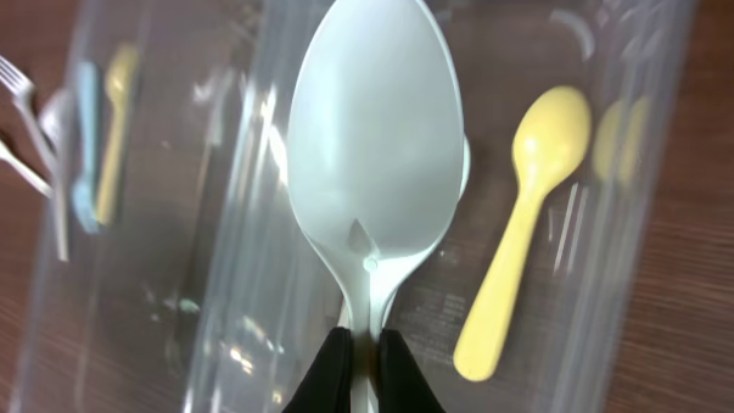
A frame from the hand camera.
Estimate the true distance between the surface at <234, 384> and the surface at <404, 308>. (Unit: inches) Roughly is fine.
6 in
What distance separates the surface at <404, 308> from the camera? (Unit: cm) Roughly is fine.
23 cm
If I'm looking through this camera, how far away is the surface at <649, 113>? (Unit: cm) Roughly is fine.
19 cm
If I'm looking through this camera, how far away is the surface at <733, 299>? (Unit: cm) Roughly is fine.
18 cm
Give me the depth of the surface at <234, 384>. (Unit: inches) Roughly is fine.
11 in
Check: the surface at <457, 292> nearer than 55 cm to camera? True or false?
True
